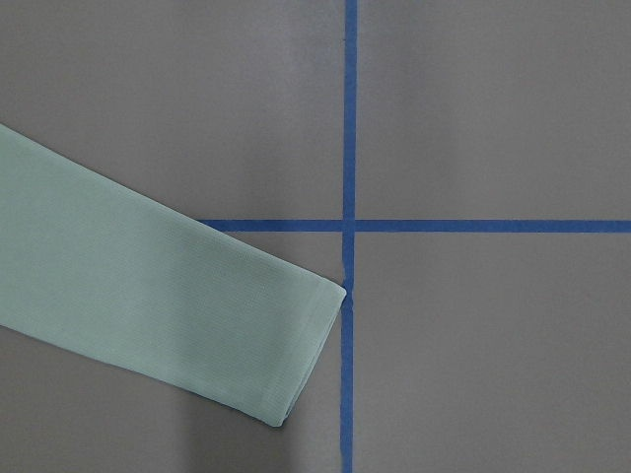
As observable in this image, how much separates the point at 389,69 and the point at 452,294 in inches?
7.61

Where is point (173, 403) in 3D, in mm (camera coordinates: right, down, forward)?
(-117, 138, 372)

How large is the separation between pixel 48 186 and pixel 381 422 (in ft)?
1.11

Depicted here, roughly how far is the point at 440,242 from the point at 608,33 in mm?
226

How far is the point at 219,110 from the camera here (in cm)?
38.5

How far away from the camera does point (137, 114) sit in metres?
0.39

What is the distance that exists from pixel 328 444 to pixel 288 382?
0.06 meters

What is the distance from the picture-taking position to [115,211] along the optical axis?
38.3cm

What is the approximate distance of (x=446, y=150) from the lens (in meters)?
0.38

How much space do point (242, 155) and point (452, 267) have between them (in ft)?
0.65

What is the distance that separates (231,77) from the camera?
0.39m

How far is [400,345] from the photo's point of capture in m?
0.37

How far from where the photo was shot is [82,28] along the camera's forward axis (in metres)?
0.39

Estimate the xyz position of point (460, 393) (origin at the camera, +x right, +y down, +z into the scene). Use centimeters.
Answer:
(11.5, 12.7, 36.5)

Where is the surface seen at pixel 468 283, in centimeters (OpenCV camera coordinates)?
(12.3, 3.9, 37.0)

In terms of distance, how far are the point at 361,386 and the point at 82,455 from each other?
0.773 ft

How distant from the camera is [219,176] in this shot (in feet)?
1.25

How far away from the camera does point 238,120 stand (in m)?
0.38
